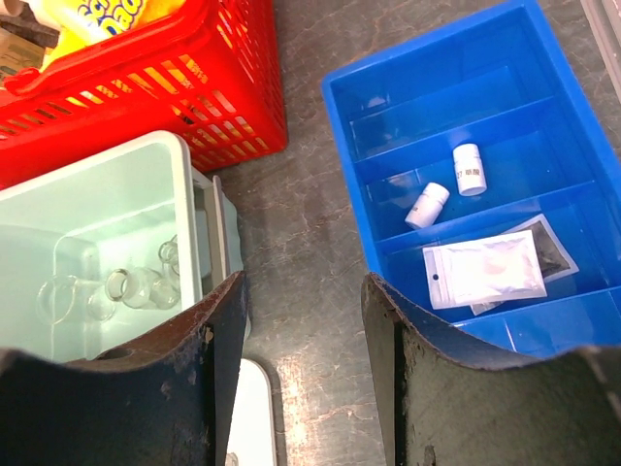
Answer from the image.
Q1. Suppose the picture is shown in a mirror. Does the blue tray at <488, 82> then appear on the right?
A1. no

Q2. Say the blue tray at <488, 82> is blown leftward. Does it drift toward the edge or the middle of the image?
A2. the middle

